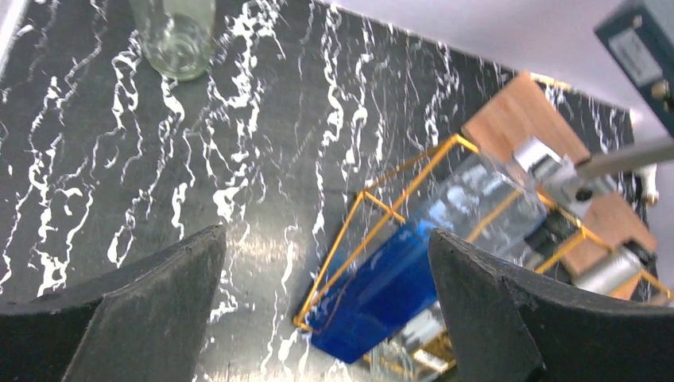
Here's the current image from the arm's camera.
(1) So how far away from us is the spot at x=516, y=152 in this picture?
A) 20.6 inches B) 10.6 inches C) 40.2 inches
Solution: B
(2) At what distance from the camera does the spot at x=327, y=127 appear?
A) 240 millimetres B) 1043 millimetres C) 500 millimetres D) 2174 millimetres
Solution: C
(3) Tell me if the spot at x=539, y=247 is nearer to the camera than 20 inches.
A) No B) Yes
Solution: B
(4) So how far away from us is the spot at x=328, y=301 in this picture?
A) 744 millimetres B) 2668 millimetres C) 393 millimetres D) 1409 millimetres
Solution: C
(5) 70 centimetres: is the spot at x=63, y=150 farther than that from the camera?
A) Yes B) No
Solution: B
